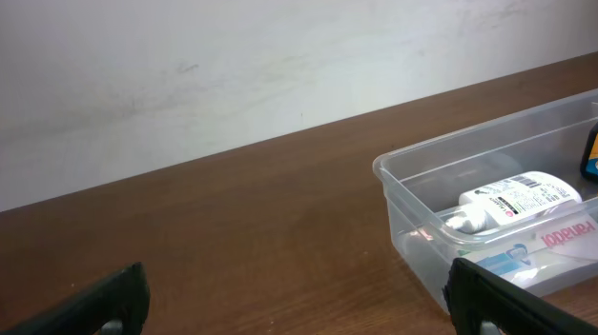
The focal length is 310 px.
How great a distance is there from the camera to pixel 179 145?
60.2cm

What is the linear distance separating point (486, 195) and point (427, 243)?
119 millimetres

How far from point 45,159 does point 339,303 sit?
588 mm

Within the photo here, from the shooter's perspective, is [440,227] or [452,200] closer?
[440,227]

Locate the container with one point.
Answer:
(404, 176)

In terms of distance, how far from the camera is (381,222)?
0.362 metres

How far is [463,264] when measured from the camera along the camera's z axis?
3.43 inches

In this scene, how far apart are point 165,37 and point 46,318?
548 mm

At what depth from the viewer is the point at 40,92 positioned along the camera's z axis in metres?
0.513

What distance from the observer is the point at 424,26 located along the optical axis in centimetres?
60.6

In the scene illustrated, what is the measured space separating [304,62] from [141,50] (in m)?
0.284

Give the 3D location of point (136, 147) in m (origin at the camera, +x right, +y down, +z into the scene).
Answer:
(-0.308, -0.037, 0.587)

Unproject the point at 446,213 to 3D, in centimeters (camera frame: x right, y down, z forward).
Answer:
(15.1, 4.7, 31.4)

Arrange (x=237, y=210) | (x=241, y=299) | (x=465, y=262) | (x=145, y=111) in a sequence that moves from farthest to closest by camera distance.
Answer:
(x=145, y=111) → (x=237, y=210) → (x=241, y=299) → (x=465, y=262)

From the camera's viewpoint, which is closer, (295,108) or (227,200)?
(227,200)

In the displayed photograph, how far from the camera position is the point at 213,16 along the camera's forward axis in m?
0.521

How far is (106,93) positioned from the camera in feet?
1.757

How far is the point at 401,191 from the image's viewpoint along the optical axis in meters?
0.246
